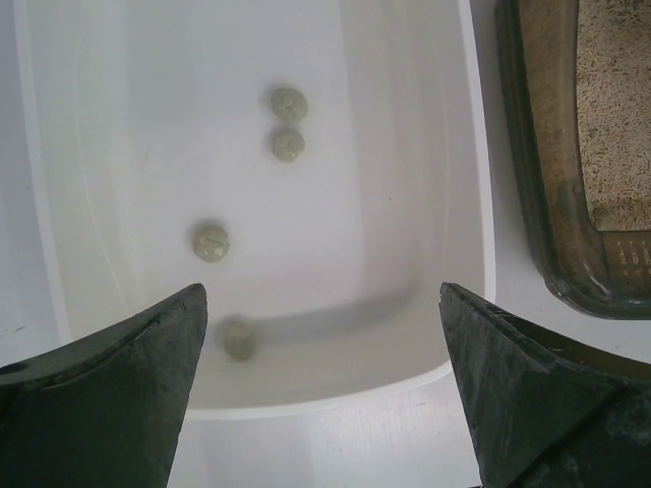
<question>Guess how far the spot at (185, 233) is from the lens.</question>
<answer>373 millimeters</answer>
<question>Tell me the distance between the spot at (294, 470) and the spot at (267, 437).</question>
<answer>41 millimeters</answer>
<question>Does the gap between the lens and the spot at (267, 437) exceed 700 millimeters?</question>
<answer>No</answer>
<question>How far away does the spot at (294, 470) sit from the point where this was shot?</question>
<answer>378 millimeters</answer>
<question>Is it the spot at (446, 247) or the spot at (565, 409) that's closer to the camera?</question>
<answer>The spot at (565, 409)</answer>
<question>How far is the spot at (565, 409) from the spot at (206, 460)?</question>
<answer>387 millimeters</answer>
